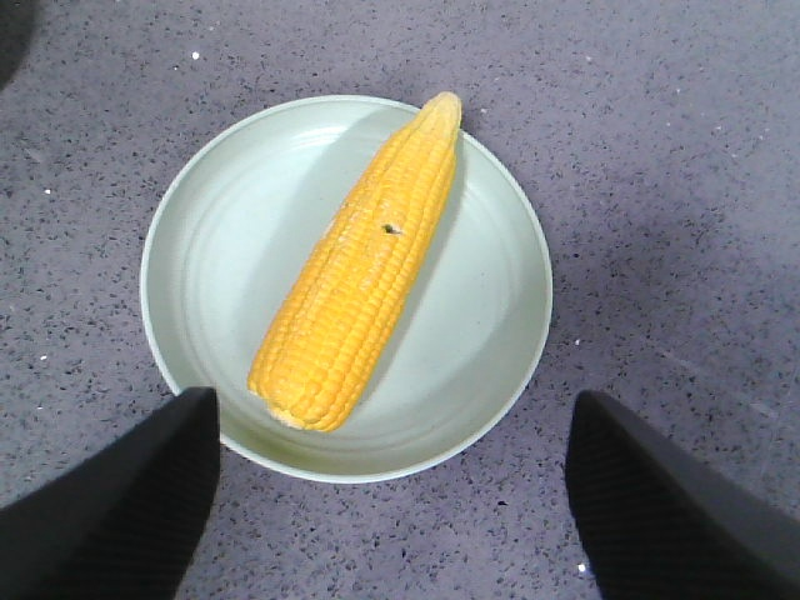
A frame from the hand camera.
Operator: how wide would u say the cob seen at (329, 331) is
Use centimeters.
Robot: around 4.4cm
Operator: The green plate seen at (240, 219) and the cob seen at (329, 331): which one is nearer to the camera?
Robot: the cob
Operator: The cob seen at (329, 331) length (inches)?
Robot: around 6.8in
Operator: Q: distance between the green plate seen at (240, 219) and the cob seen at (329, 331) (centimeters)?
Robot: around 8.6cm
